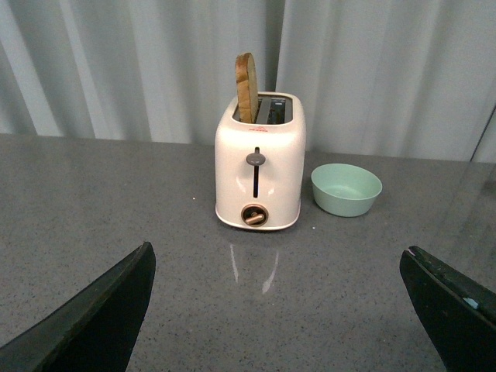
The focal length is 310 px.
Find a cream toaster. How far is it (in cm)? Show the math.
Pixel: (260, 154)
Edge pixels: (215, 161), (303, 161)
Size in pixels = 303 - 215 = 88 px
Actual size ~ 11.9 cm
Distance = focal length * actual size / size in pixels = 310 * 11.9 / 88 = 41.9 cm
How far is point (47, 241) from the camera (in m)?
0.458
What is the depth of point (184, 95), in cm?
70.7
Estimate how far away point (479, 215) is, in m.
0.529
